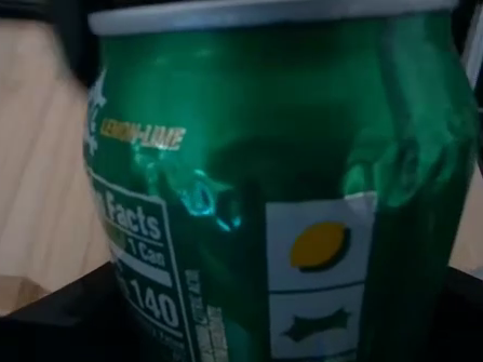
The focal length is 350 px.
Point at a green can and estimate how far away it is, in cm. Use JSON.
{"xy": [274, 195], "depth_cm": 4.9}
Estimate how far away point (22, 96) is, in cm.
47.0
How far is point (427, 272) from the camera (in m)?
0.060
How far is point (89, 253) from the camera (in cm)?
38.0
